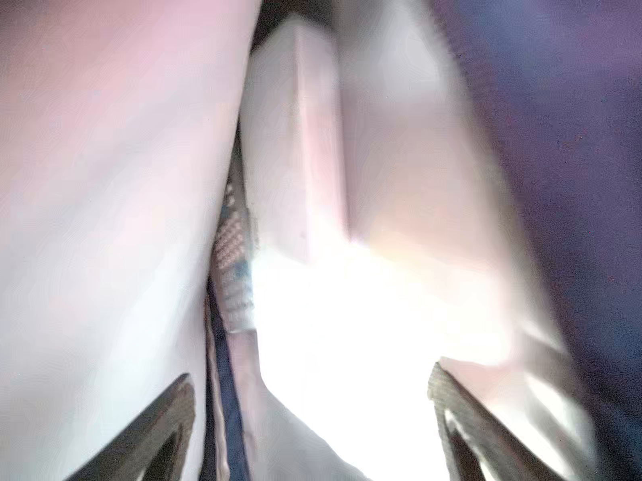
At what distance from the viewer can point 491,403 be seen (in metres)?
0.13

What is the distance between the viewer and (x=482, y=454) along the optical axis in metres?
0.07

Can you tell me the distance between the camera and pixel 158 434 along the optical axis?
7.3 centimetres

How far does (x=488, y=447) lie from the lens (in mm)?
68

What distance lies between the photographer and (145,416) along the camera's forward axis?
0.07 m

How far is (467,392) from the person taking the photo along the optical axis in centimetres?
8.2

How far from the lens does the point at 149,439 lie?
69mm

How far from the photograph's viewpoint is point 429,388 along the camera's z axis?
10.0cm
